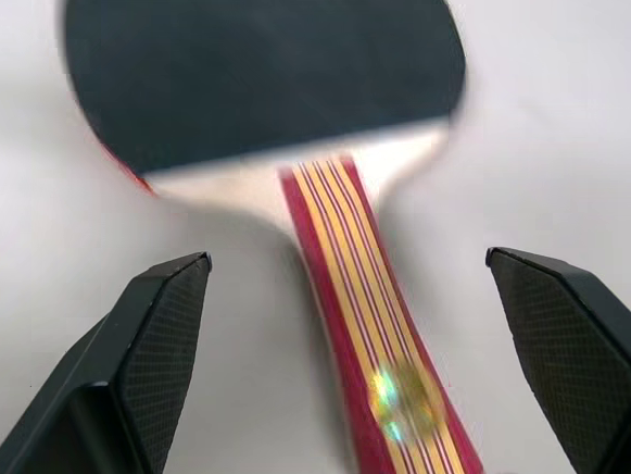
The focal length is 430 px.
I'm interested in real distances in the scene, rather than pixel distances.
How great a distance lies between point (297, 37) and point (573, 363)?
0.150 m

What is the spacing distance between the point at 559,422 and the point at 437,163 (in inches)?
4.44

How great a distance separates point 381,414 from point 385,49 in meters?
0.141

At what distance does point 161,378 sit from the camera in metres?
0.071

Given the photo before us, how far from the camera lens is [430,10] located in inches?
7.57

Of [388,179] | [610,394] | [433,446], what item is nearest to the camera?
[610,394]

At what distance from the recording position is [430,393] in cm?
12.0

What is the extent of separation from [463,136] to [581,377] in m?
0.125

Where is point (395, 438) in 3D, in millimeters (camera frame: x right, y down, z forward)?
(21, 54, 115)

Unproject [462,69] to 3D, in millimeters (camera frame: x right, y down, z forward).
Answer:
(64, -73, 186)

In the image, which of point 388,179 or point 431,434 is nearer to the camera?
point 431,434

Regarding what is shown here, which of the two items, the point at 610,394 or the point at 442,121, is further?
the point at 442,121

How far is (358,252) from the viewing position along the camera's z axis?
0.136 metres

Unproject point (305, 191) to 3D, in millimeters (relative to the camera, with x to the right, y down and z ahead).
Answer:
(-3, -15, 146)

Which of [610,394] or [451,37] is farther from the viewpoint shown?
[451,37]

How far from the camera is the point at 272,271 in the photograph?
0.140 m

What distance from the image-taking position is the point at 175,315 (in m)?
0.079

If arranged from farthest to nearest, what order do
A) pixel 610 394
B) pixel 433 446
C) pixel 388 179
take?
pixel 388 179, pixel 433 446, pixel 610 394

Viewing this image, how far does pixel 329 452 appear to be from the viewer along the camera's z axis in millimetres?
119

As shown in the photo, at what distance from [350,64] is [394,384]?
123mm

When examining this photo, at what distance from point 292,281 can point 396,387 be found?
0.045 metres

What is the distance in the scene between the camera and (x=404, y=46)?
18.1 centimetres

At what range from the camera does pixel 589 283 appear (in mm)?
77
